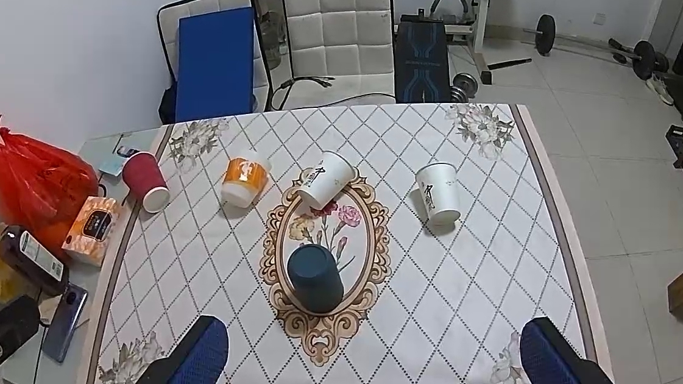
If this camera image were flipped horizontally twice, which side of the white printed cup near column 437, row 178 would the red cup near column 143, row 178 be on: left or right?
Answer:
left
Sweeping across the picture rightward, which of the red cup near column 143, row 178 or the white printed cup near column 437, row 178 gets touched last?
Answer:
the white printed cup
